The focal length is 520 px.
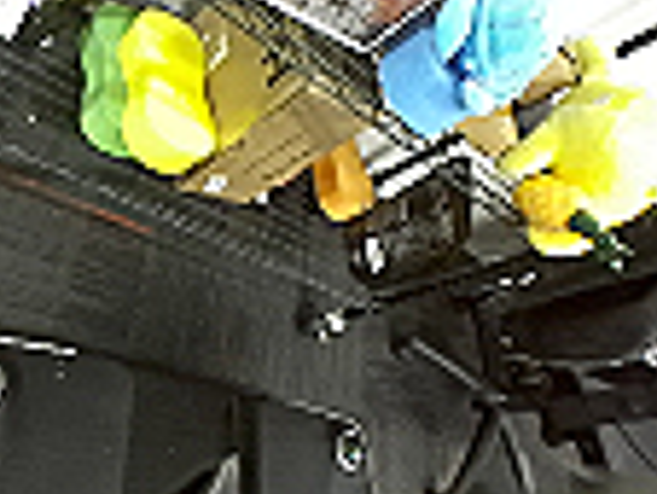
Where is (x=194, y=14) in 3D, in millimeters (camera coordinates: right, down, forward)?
(-214, -372, 830)

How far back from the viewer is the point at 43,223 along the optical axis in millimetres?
855

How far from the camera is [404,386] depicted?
55.51 inches

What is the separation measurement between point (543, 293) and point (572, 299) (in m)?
0.064

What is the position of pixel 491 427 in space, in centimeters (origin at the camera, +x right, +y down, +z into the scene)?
(42.9, 47.8, 139.1)

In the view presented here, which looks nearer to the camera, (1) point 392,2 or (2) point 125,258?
(1) point 392,2

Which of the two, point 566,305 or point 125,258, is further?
point 566,305

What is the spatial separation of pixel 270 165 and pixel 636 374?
87.7 centimetres

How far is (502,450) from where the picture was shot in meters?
1.665

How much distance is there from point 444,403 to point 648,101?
1.053 m

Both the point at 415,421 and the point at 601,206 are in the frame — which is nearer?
the point at 601,206

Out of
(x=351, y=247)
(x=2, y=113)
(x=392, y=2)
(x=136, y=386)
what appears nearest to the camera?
(x=392, y=2)

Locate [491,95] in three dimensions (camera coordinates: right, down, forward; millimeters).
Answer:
(178, -166, 586)

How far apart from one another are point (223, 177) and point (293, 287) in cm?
49.2

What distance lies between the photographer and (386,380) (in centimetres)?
137.2

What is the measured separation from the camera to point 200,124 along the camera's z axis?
2.351 feet

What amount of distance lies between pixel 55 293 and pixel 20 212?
0.146m

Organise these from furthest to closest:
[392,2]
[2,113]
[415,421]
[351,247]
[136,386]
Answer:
1. [415,421]
2. [351,247]
3. [2,113]
4. [136,386]
5. [392,2]

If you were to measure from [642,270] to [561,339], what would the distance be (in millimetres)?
216

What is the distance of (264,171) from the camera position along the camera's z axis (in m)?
0.805

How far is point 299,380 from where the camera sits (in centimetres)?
115.9

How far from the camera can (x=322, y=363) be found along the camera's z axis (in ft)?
4.020

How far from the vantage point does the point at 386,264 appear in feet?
3.376
